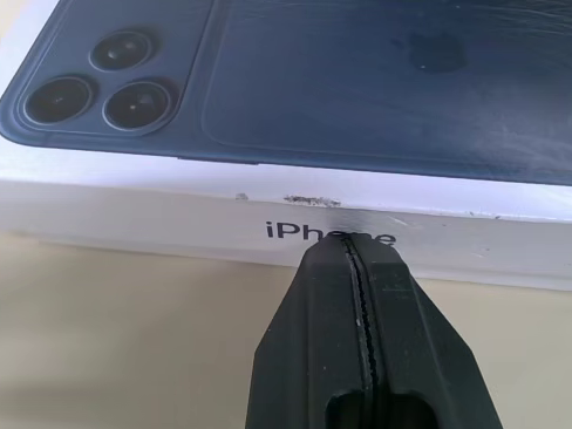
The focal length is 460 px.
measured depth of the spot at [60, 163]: 0.100 m
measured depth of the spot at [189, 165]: 0.097 m
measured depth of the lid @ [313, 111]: 0.101 m
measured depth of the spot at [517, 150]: 0.094 m
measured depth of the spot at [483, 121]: 0.098 m
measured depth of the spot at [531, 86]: 0.102 m
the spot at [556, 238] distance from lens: 0.092 m
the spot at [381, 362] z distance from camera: 0.061 m
